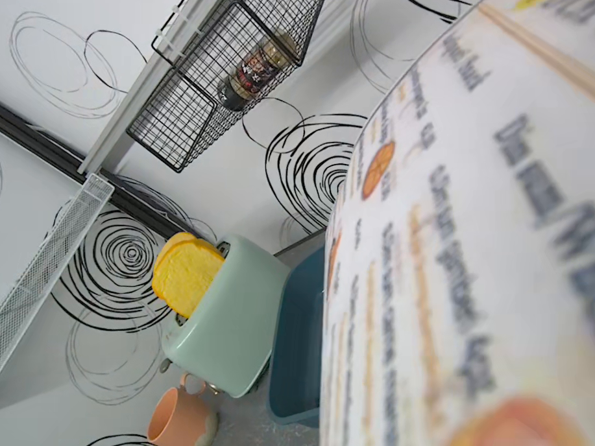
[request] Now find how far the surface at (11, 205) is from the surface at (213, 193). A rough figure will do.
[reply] About 39 centimeters.
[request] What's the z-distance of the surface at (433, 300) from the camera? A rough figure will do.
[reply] About 6 centimeters.
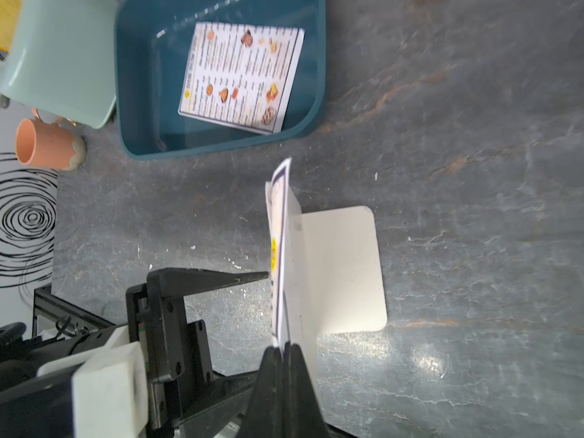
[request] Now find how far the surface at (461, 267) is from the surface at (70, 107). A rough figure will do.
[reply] About 67 centimeters.
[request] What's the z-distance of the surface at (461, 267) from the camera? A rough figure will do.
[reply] About 29 centimeters.
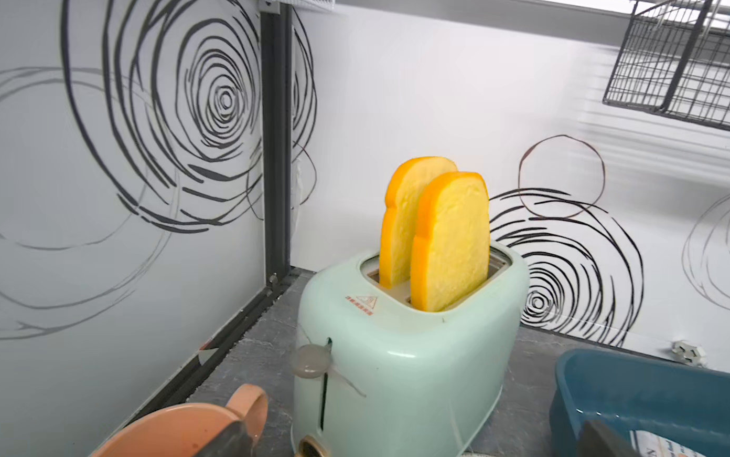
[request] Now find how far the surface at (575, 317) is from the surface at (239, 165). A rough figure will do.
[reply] About 55 centimeters.
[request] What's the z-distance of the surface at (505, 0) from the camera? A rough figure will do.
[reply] About 42 centimeters.
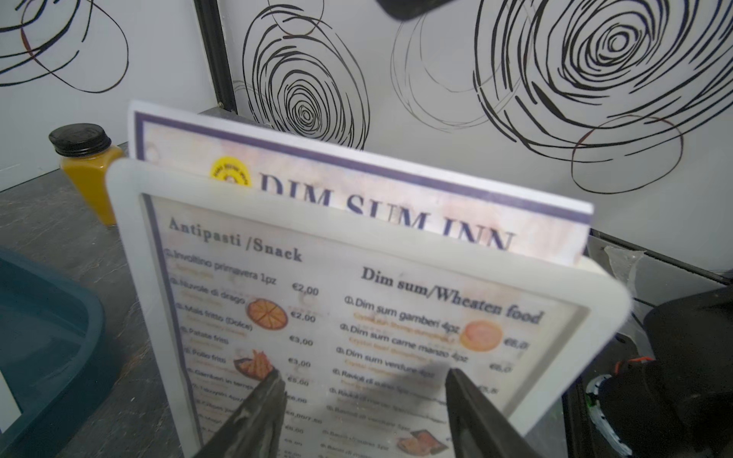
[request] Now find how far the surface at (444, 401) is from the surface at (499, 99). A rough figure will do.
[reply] About 43 centimeters.
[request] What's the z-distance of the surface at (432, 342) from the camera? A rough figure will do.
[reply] About 9 centimeters.
